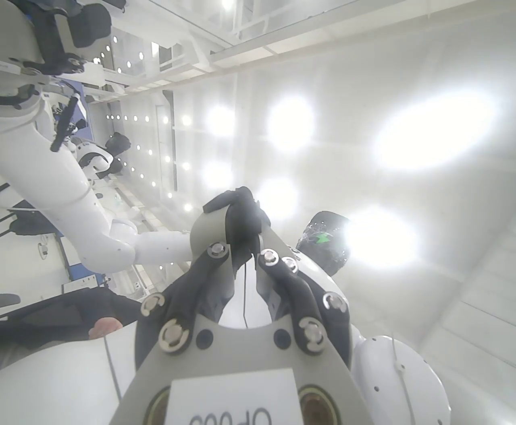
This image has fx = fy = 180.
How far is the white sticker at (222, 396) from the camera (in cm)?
4.8
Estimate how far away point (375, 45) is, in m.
3.391
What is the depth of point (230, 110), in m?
4.988
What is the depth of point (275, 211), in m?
4.839
